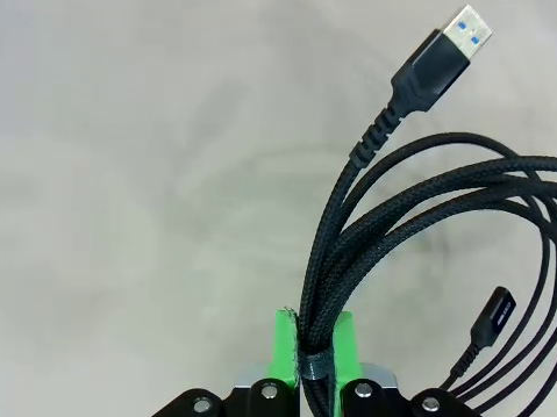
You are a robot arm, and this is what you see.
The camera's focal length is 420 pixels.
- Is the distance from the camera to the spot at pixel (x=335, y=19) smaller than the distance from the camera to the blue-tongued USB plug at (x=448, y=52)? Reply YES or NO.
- NO
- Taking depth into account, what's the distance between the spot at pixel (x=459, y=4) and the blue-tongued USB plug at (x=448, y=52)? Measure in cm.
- ~12.7 cm
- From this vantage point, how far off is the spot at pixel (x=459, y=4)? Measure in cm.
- ~19.6 cm
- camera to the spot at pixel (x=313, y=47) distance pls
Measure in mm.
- ~202 mm
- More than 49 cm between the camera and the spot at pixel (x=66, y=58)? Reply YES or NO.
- NO
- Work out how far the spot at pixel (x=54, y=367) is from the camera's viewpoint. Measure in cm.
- ~24.9 cm
